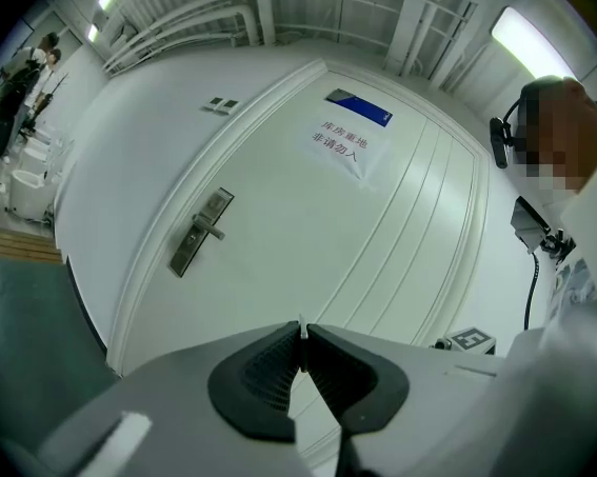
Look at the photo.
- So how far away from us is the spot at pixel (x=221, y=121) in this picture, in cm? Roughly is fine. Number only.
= 58
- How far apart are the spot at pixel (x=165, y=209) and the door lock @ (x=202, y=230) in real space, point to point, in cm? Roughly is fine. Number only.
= 20
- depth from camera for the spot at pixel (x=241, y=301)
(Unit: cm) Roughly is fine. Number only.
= 45
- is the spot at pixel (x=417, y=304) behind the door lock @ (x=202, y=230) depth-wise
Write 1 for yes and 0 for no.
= 0
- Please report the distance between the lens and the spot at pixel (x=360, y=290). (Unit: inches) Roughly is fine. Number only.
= 17
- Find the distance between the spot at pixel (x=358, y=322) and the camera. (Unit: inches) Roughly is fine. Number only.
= 16
